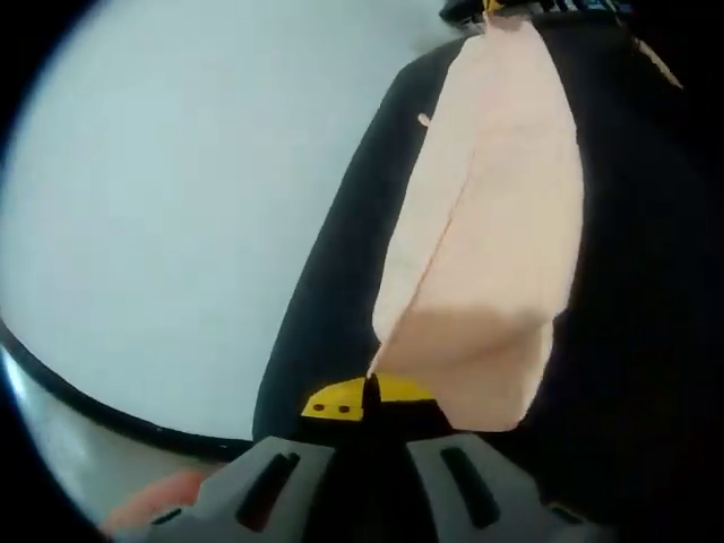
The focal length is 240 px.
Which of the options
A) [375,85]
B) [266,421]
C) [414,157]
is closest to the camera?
[414,157]

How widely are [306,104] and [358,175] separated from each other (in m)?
0.229

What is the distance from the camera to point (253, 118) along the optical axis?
383 millimetres

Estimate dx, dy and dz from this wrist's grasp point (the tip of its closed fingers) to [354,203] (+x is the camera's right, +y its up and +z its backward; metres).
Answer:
(-0.022, 0.180, -0.302)

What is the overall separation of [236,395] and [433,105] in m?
0.741

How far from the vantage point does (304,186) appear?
0.488m

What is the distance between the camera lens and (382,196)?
0.362 m

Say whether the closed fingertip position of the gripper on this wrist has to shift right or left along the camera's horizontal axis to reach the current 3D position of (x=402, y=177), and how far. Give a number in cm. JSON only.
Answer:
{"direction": "right", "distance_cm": 5.4}

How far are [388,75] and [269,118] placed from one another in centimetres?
41.0

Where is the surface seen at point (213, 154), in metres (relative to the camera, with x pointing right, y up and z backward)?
(-0.303, 0.233, -0.354)

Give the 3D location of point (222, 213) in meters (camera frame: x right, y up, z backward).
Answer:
(-0.283, 0.117, -0.393)

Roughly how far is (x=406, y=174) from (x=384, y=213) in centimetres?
6.9

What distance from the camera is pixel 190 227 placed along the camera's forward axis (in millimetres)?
359

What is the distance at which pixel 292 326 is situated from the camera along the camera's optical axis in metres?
0.453

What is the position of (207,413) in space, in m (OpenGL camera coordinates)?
(-0.385, -0.335, -0.405)

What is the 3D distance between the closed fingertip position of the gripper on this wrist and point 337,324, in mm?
217

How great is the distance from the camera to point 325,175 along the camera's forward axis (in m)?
0.510

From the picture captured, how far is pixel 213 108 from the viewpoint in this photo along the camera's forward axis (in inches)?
12.69

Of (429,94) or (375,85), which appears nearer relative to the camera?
(429,94)

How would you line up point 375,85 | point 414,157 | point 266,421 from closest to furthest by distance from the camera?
point 414,157 → point 266,421 → point 375,85

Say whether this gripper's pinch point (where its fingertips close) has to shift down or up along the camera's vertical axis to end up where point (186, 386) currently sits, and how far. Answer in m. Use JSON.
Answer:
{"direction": "down", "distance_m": 0.200}

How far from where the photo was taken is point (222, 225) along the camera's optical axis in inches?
15.68

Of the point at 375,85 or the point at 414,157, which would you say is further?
the point at 375,85

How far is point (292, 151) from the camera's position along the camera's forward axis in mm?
452

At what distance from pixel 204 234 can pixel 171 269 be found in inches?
3.84

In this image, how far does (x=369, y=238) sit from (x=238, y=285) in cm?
29.1

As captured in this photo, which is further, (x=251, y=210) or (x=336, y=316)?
(x=251, y=210)
